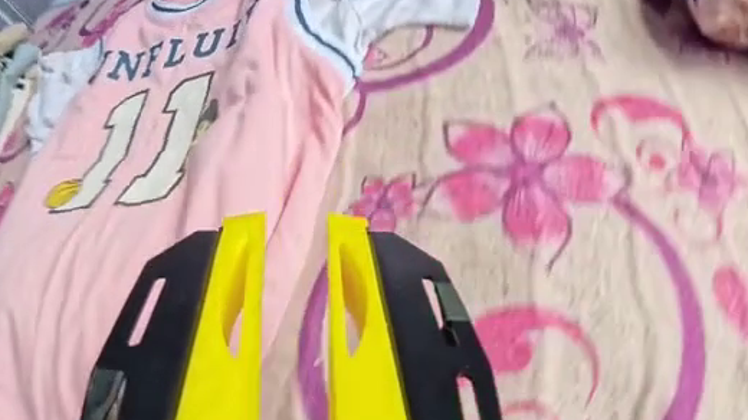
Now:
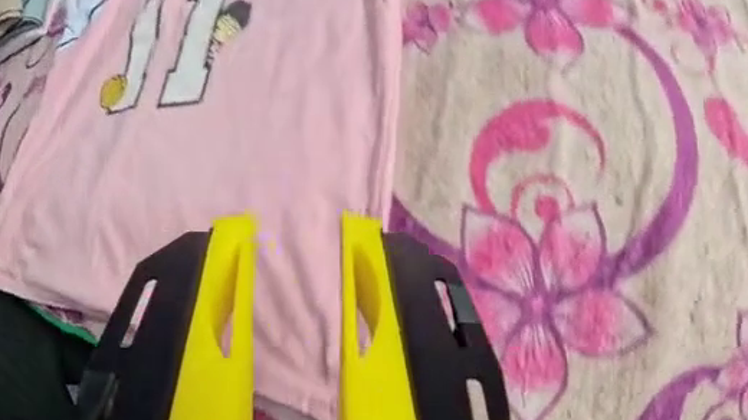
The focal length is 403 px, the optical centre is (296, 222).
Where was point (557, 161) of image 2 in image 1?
[541, 383]
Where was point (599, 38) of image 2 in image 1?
[589, 217]
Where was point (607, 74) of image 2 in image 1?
[601, 264]
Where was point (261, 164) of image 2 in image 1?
hidden
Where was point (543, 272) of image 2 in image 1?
out of view
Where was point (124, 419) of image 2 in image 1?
on the gripper
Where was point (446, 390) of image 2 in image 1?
on the gripper
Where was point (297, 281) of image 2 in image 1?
out of view
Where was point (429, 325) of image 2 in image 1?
on the gripper
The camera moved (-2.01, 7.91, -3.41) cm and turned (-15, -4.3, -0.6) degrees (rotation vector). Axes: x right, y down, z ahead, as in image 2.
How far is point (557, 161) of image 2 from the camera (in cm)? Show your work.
Match in image 1: (541, 383)
Lens distortion: too large to triangulate
Depth ≈ 22.8 cm
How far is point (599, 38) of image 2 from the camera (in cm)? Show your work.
Match in image 1: (589, 217)
Lens distortion: too large to triangulate
Depth ≈ 23.1 cm
